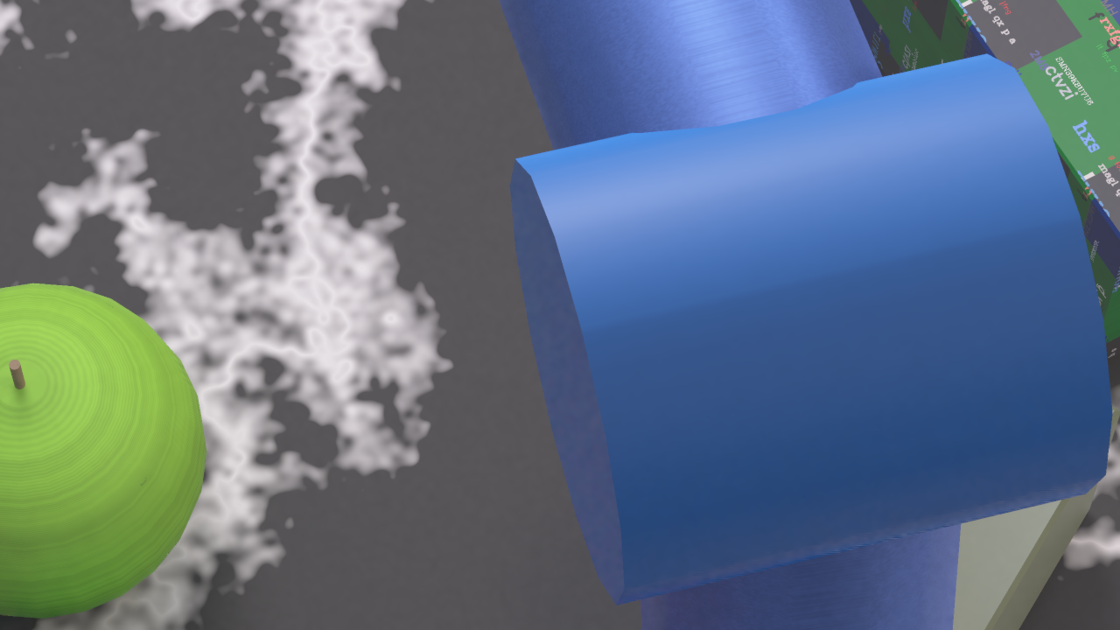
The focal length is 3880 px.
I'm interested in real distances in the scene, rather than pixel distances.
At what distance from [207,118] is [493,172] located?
0.074 meters

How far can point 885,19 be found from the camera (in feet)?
3.174

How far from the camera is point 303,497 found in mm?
934

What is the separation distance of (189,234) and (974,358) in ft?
1.657

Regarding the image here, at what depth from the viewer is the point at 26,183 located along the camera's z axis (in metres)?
0.972

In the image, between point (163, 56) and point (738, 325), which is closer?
point (738, 325)

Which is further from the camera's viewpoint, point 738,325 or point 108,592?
point 108,592

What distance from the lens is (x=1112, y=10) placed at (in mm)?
919

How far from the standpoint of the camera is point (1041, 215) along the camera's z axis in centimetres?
48.3

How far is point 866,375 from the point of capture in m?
0.480

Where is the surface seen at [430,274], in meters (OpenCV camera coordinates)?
(-0.032, -0.010, 0.961)

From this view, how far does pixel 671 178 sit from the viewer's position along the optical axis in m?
0.488

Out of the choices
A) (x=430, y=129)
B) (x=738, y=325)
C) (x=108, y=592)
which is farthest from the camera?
(x=430, y=129)

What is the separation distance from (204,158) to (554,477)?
0.406ft

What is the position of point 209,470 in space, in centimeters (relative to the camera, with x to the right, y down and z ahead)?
(-8.5, 3.7, 93.7)

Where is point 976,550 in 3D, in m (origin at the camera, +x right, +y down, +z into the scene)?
(0.093, 0.053, 0.866)

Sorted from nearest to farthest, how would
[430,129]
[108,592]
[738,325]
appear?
[738,325]
[108,592]
[430,129]

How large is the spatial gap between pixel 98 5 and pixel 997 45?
0.236 meters

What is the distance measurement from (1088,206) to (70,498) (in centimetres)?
24.4

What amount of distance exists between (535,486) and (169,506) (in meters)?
0.098

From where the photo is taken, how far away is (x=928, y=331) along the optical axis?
1.578ft

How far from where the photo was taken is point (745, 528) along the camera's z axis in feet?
1.603

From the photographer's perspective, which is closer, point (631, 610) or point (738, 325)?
point (738, 325)
